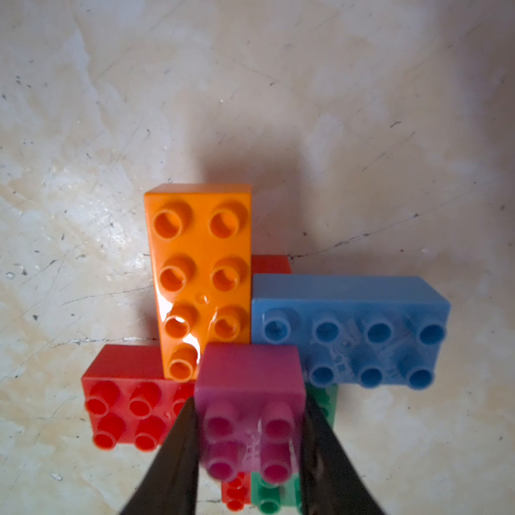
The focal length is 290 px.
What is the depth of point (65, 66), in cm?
10.6
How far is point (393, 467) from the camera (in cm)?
16.6
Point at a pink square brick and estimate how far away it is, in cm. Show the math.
Pixel: (249, 390)
Edge pixels: (197, 412), (303, 415)
Apparent size = √((303 - 197)² + (415 - 412)²) = 106 px
Physical size ≈ 2.8 cm
Depth = focal length · physical size / apparent size = 290 · 2.8 / 106 = 7.7 cm
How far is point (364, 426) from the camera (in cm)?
15.7
